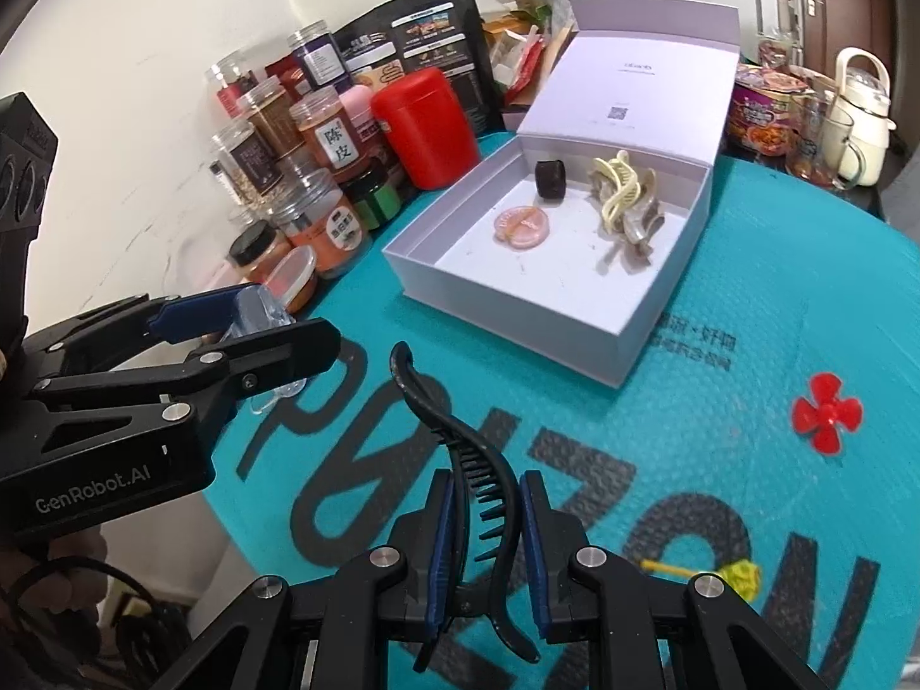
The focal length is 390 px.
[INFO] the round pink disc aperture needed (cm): 5.1
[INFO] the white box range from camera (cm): 30.9
